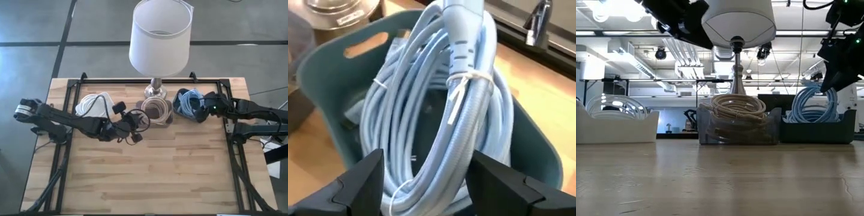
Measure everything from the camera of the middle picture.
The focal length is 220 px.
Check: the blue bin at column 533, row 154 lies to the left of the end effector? no
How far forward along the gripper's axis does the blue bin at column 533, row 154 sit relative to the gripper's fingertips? 70 millimeters
